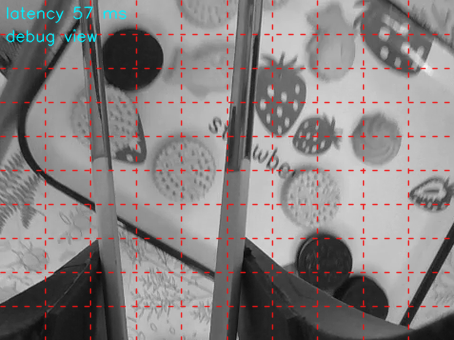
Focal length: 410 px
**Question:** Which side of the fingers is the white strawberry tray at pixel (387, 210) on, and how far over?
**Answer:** Looks like 18.3 cm right.

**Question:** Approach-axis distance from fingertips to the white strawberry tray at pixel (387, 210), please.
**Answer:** Estimated 13.4 cm.

